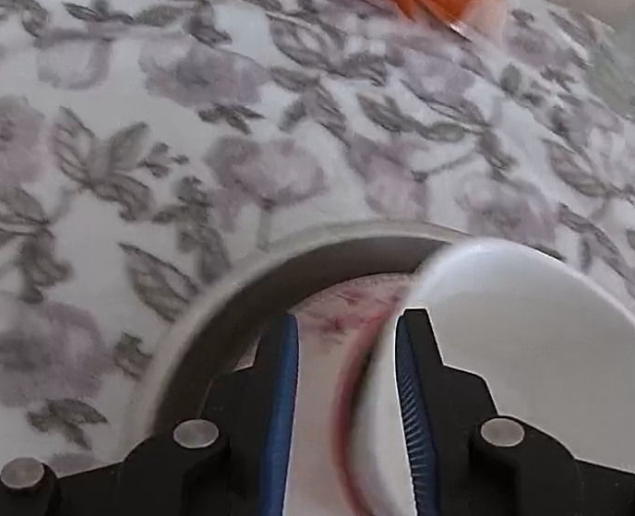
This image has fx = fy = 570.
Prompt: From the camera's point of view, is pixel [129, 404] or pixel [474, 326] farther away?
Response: pixel [129, 404]

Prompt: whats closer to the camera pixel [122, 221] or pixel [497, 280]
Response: pixel [497, 280]

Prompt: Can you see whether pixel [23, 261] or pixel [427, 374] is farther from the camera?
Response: pixel [23, 261]

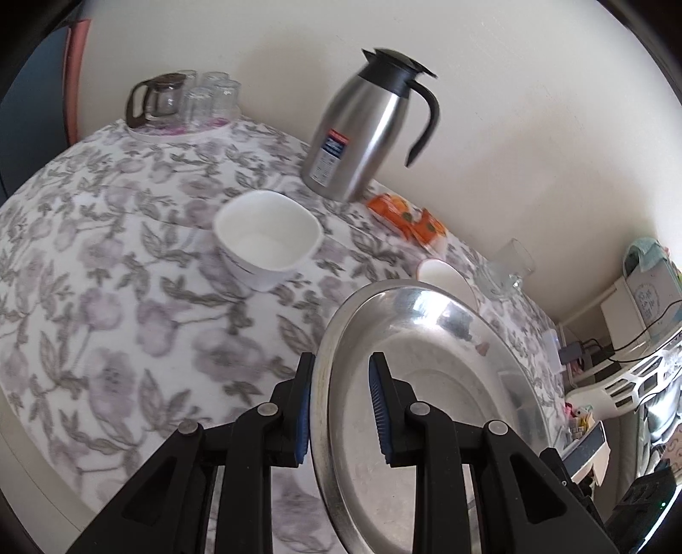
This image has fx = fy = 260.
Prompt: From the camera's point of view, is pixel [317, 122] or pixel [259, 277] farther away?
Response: pixel [317, 122]

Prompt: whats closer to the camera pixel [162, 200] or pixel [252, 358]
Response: pixel [252, 358]

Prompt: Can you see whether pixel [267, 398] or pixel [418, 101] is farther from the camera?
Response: pixel [418, 101]

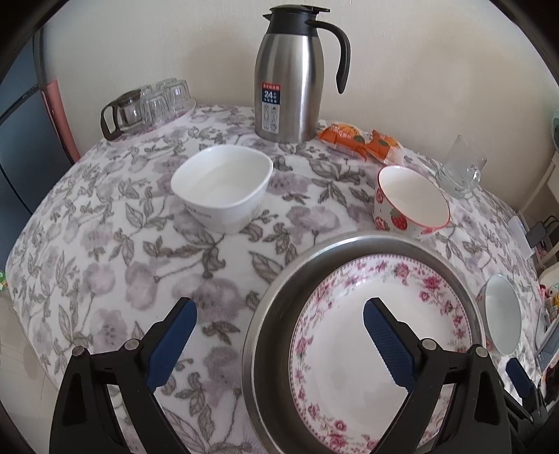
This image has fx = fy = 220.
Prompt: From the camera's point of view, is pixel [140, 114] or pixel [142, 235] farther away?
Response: pixel [140, 114]

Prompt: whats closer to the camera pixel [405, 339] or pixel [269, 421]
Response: pixel [405, 339]

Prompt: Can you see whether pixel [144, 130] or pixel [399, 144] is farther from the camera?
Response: pixel [144, 130]

